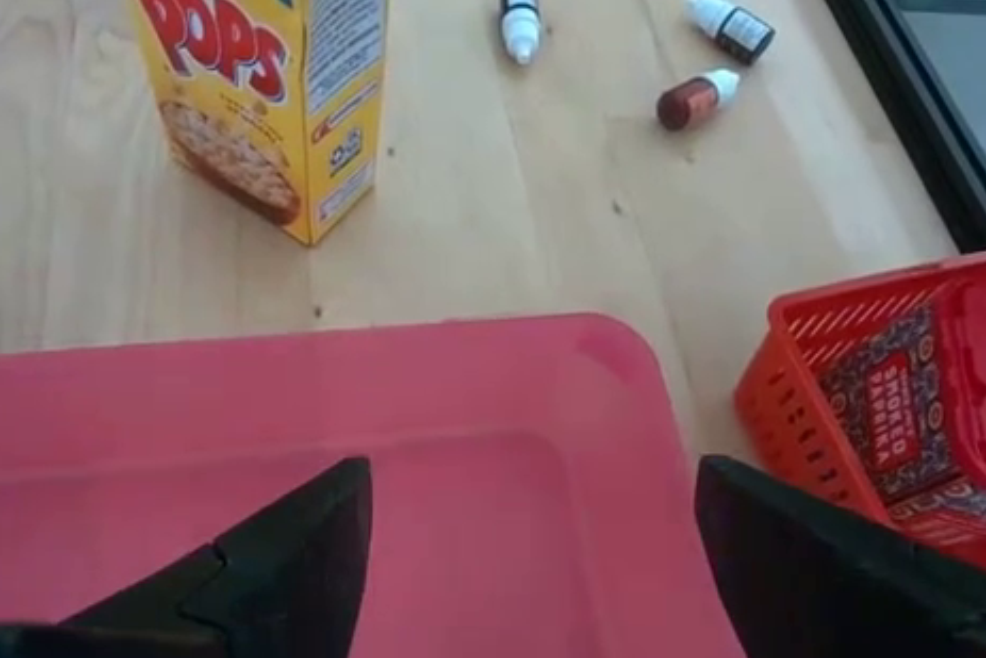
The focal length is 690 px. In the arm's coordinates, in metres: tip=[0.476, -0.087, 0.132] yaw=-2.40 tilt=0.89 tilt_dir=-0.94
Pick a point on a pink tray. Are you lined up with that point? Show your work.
Pink tray: pixel (165, 448)
Where the gripper would land if it went straight down: (444, 623)
Error right in the picture ~ -0.094 m
Error up in the picture ~ 0.051 m
Picture right, in the arm's axes = (cos(yaw), sin(yaw)) = (cos(-2.40), sin(-2.40)) = (-0.737, -0.675)
Picture up, in the arm's axes = (-sin(yaw), cos(yaw)) = (0.675, -0.737)
Move = error right * picture right + error up * picture up = -0.094 * (-0.737, -0.675) + 0.051 * (0.675, -0.737) = (0.104, 0.026) m
Target = tip + move = (0.476, -0.087) + (0.104, 0.026) = (0.580, -0.061) m
Distance to move = sqrt(0.104**2 + 0.026**2) = 0.107 m
Lined up (within 0.02 m)? 0.107 >= 0.02, so no
